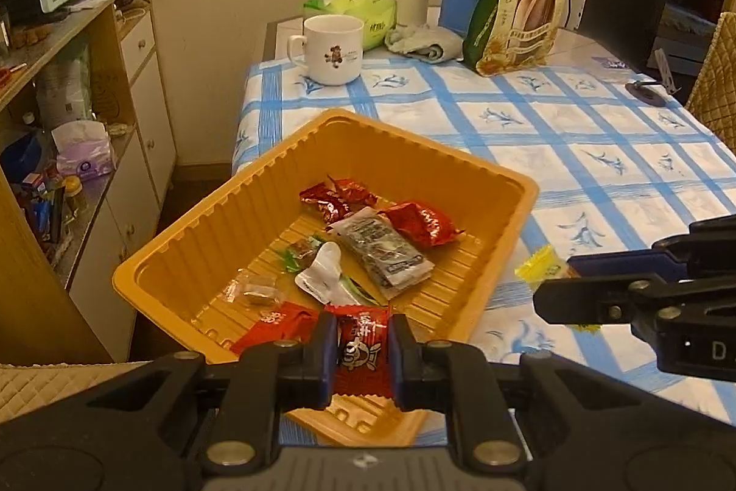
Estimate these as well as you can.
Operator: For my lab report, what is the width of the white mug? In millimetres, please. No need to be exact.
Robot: About 103 millimeters.
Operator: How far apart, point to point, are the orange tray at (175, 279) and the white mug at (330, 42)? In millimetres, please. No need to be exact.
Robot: About 390 millimeters.
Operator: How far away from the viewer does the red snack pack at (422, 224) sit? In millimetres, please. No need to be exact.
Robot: About 380 millimeters.
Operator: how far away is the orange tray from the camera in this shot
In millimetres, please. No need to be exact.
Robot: About 306 millimeters.
